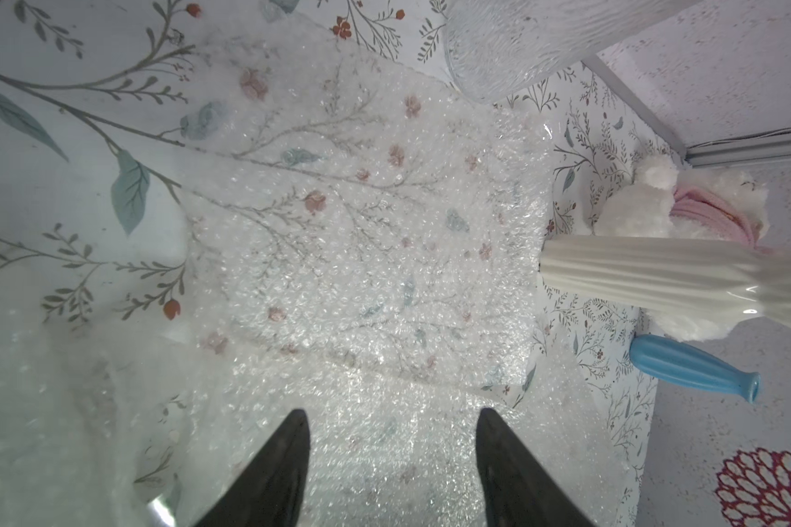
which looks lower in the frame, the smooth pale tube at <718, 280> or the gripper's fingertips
In the frame, the gripper's fingertips appear lower than the smooth pale tube at <718, 280>.
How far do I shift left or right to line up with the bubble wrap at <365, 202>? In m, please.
For the bubble wrap at <365, 202>: 0.023 metres left.
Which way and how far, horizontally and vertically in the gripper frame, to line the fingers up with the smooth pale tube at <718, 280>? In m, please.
The alignment correction needed for the smooth pale tube at <718, 280> in gripper coordinates is 0.233 metres right and 0.030 metres down.
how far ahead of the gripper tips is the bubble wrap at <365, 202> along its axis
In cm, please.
The bubble wrap at <365, 202> is 15.0 centimetres ahead.
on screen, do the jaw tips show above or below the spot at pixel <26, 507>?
In the picture, the jaw tips are above the spot at pixel <26, 507>.
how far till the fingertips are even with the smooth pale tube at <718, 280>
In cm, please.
12.6 centimetres ahead.
